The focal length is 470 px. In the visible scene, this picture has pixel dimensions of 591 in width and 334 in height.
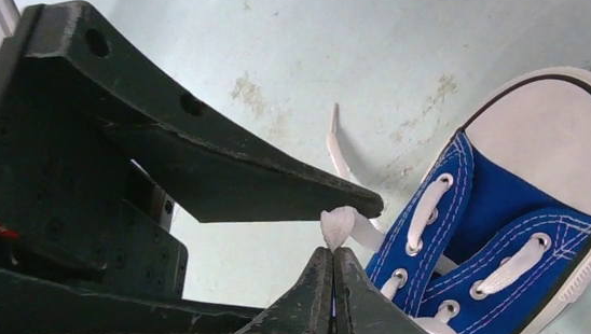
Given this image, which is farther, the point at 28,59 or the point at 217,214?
the point at 217,214

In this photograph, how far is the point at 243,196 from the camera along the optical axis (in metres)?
0.175

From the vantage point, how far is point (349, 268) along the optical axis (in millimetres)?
117

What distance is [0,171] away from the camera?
11.4 cm

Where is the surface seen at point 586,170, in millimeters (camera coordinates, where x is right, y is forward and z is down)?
(122, 184, 1)

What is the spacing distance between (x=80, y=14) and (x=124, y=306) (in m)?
0.076

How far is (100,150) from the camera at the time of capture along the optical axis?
0.487 ft

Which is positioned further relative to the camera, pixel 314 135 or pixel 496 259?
pixel 314 135

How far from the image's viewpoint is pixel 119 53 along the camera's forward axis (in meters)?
0.136

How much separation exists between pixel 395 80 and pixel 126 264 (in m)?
0.189

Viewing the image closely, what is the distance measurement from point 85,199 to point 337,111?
0.188 meters

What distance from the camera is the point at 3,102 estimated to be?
117 millimetres

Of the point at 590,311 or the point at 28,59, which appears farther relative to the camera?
the point at 590,311

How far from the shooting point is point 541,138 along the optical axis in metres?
0.193

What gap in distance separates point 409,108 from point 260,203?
0.437ft

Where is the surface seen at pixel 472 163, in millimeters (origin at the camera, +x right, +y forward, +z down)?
(80, 205, -2)

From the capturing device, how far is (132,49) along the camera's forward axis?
141 mm
